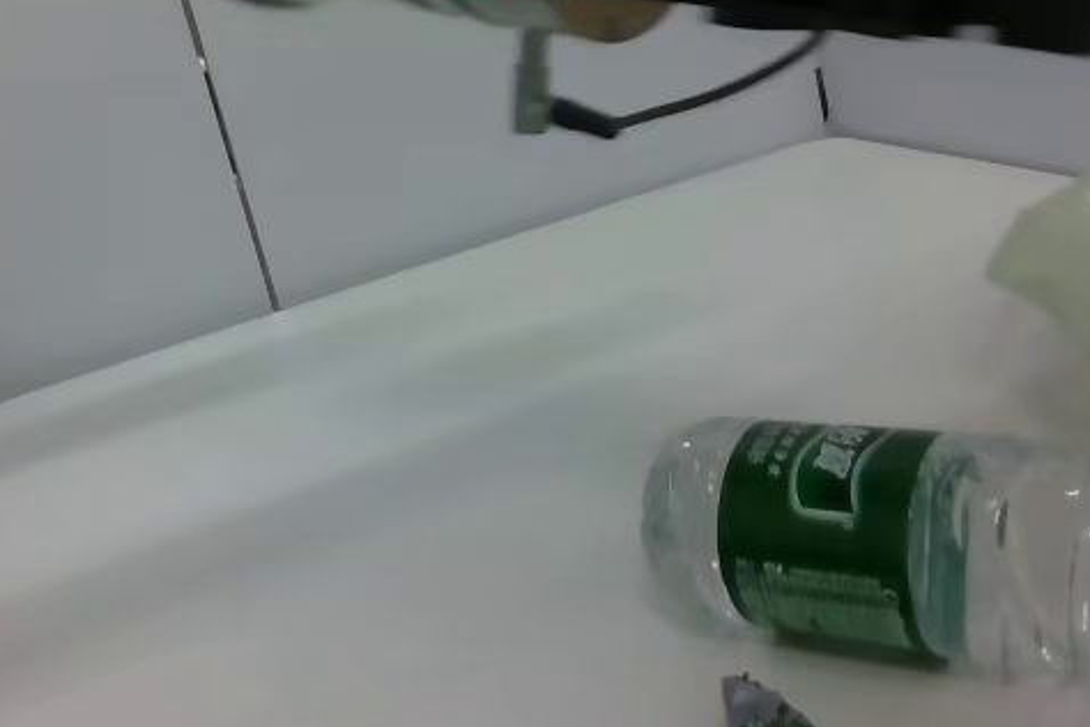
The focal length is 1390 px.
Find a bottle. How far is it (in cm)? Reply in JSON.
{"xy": [886, 564], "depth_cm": 35.8}
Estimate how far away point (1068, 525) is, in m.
0.344
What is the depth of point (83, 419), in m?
0.771
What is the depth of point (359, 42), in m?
0.876
